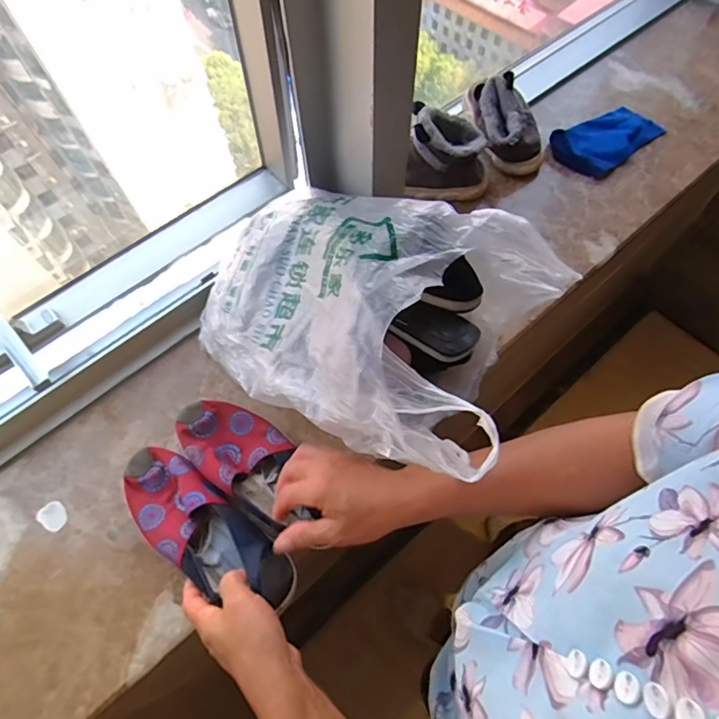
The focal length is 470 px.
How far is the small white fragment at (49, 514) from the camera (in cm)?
56.6
